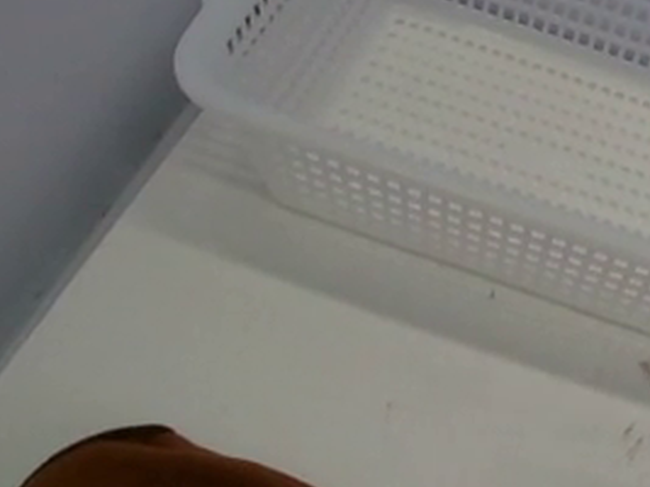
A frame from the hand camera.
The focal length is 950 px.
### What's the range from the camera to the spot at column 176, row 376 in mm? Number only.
481

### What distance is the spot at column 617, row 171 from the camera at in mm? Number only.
567

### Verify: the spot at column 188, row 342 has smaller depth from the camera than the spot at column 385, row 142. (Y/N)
Y.

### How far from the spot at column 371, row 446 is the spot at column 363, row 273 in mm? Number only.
104

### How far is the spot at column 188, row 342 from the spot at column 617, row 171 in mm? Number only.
272

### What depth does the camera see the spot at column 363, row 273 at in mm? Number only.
520

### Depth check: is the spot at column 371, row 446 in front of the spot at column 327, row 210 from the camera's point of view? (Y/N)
Y.

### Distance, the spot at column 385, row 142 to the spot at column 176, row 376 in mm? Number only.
191

